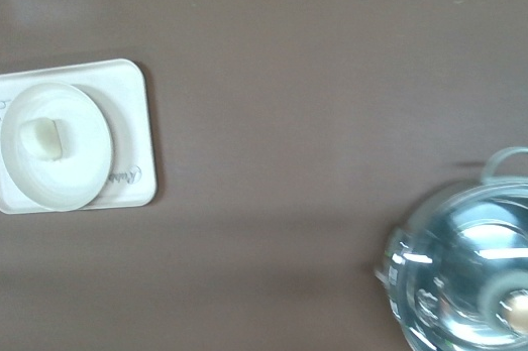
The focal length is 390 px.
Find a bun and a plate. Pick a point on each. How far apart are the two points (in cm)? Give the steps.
Bun: at (45, 136), depth: about 58.9 cm
Plate: at (84, 169), depth: about 61.5 cm
Gap in the image plane: about 6.3 cm
Depth gap = 61.5 - 58.9 = 2.6 cm
Distance = sqrt(gap in the image plane^2 + depth gap^2) = sqrt(6.3^2 + 2.6^2) = 6.8 cm
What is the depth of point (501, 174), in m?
0.52
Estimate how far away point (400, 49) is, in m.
0.52
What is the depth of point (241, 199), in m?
0.59
